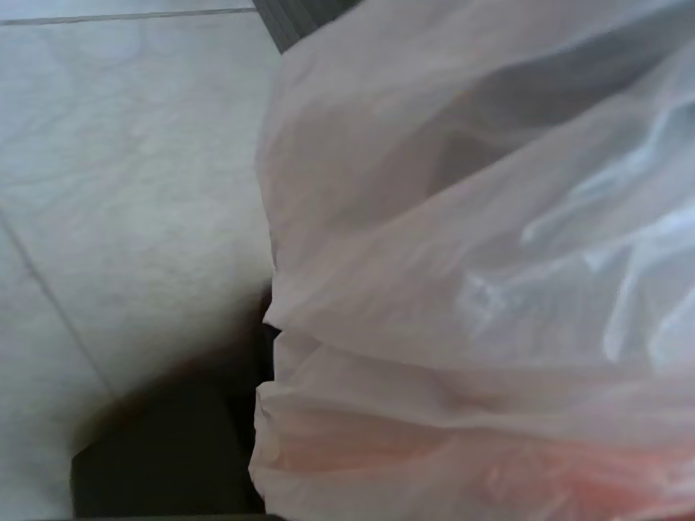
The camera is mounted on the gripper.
Tell me how far into the scene the spot at pixel column 41, row 213 sits, measured from the camera.

348 mm

Tell me how far into the scene the spot at pixel column 153, row 262 sits, measured from the camera.

417 mm

Tell me how far into the scene the spot at pixel column 213, row 44 sits, measured from the camera.

317 mm

Tell me how far into the scene the spot at pixel column 224, row 75 sits, measured from the camera.

334 mm

Tell me how far into the scene the spot at pixel column 92, row 36 sits, measured from the camera.

285 mm

Tell me how far into the scene the spot at pixel column 199, row 251 sits, measured from the camera.

430 mm

Distance from the spot at pixel column 213, row 44 to the spot at pixel column 153, row 262?

192 mm

What's the straight distance from the spot at pixel column 199, row 251 over to the spot at pixel column 224, row 75?

160 mm

